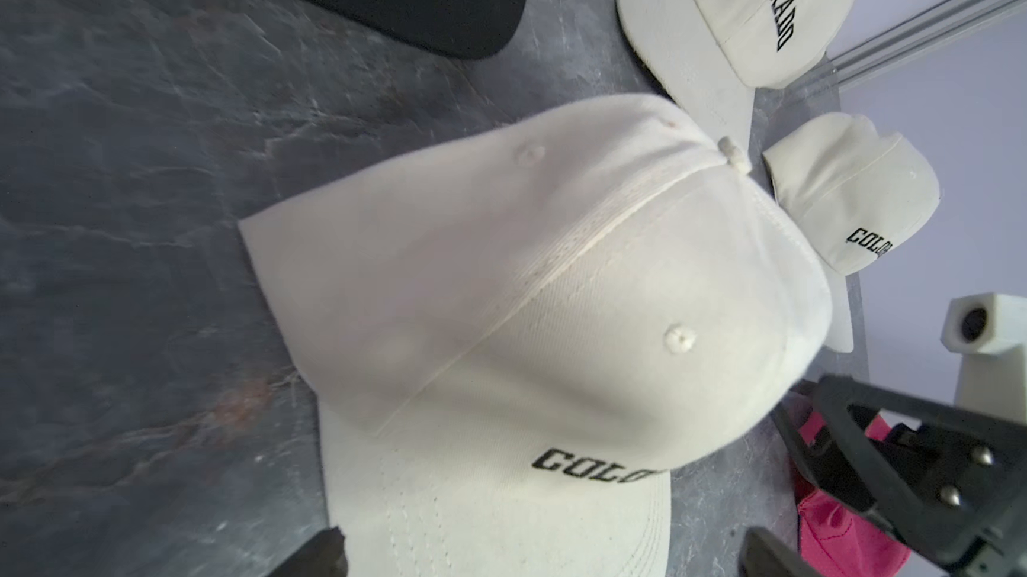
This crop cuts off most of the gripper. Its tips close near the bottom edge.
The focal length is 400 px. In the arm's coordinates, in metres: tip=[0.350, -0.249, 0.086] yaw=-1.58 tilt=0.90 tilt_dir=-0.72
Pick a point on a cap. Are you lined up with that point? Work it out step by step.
Cap: at (549, 296)
Where the gripper would land if it went straight down: (419, 497)
Error right in the image ≈ -0.001 m
Error up in the image ≈ 0.057 m
Image right, in the arm's axes = (cos(yaw), sin(yaw)) = (cos(-1.58), sin(-1.58)) = (-0.009, -1.000)
Image up, in the arm's axes = (-sin(yaw), cos(yaw)) = (1.000, -0.009)
Move = error right × image right + error up × image up = -0.001 × (-0.009, -1.000) + 0.057 × (1.000, -0.009) = (0.057, 0.000) m
New position = tip + move = (0.350, -0.249) + (0.057, 0.000) = (0.407, -0.249) m
Distance to move = √(0.057² + 0.000²) = 0.057 m
Lined up (within 0.02 m)? 0.057 ≥ 0.02, so no
